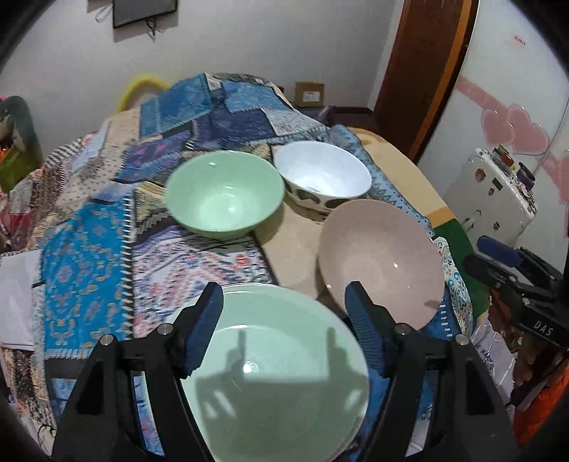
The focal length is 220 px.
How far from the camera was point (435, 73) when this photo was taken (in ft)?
3.714

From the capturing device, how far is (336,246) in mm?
239

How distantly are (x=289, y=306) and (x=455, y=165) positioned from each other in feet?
4.194

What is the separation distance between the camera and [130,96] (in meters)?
0.948

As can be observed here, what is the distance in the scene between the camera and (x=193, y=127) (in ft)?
1.740

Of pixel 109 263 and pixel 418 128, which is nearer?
pixel 109 263

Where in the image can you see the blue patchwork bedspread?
[85,256]

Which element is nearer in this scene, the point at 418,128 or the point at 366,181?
the point at 366,181

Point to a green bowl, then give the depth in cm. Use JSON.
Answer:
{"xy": [223, 193], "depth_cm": 30.5}

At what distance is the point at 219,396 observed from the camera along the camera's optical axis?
0.145 meters

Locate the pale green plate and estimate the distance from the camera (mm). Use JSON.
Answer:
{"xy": [284, 372], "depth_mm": 164}

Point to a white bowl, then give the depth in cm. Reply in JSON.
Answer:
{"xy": [322, 174], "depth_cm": 35.5}

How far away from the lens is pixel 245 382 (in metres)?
0.157

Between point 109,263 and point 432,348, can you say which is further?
point 109,263

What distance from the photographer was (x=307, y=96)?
51.89 inches

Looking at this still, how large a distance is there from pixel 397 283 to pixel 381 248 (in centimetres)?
5.1

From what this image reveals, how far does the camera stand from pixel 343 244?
25.0 centimetres

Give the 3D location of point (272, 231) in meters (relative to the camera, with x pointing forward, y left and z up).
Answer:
(0.269, 0.016, -0.002)

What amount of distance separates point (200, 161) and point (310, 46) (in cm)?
167.0

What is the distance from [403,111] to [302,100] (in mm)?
1058

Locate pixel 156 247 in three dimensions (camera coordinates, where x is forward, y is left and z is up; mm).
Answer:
(239, 161, -23)
